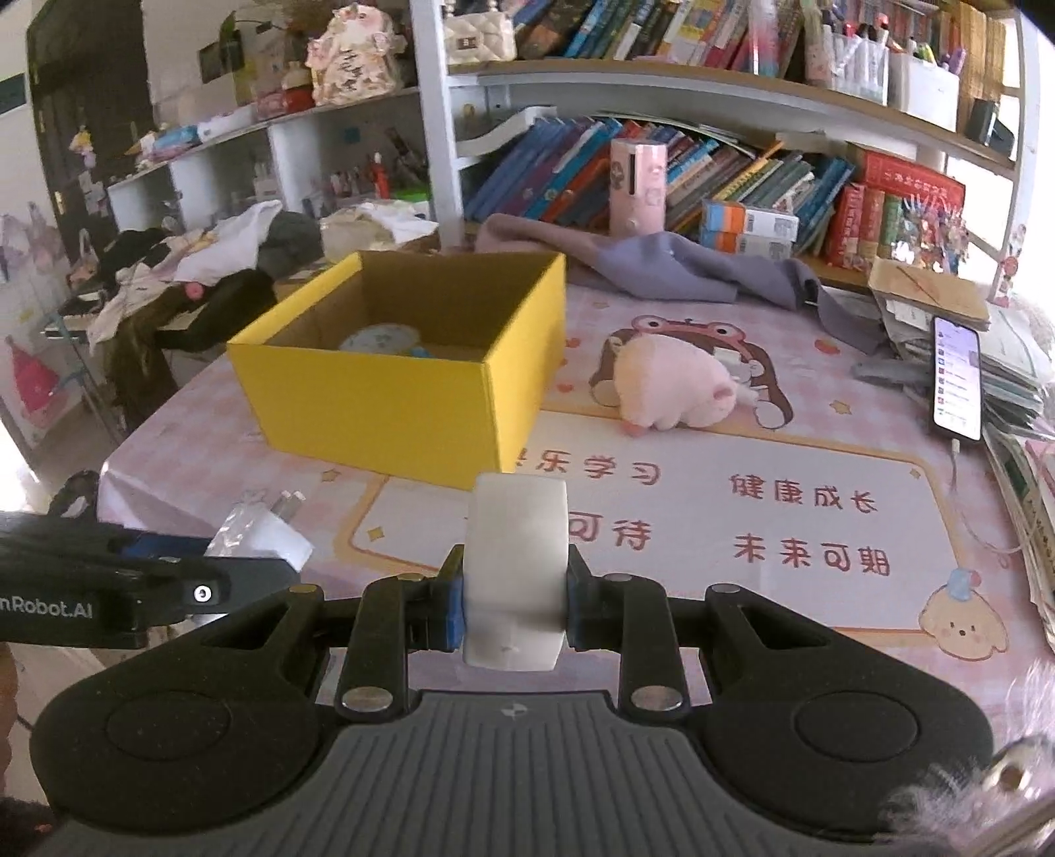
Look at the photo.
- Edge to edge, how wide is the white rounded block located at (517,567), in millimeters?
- 24 mm
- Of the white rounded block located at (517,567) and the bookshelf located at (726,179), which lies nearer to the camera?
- the white rounded block
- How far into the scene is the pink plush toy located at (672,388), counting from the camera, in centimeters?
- 38.7 cm
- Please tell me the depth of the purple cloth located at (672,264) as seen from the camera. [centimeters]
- 60.0 cm
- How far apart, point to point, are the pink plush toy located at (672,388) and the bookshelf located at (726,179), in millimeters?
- 488 mm
